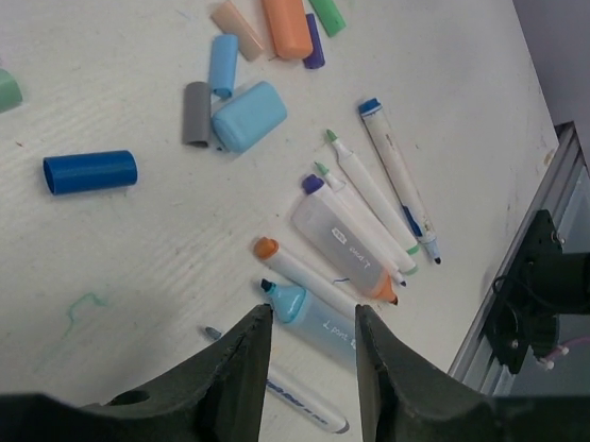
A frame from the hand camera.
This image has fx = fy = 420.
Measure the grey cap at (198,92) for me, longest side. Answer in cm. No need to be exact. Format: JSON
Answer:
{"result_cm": 3}
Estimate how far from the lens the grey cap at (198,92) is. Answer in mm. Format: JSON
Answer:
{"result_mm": 200}
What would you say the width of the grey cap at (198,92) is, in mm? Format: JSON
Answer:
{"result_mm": 13}
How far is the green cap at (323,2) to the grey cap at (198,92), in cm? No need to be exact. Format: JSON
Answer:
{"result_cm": 12}
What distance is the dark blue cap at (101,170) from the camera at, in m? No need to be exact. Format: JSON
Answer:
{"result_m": 0.16}
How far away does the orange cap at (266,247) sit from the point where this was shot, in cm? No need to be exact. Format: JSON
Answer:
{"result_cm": 22}
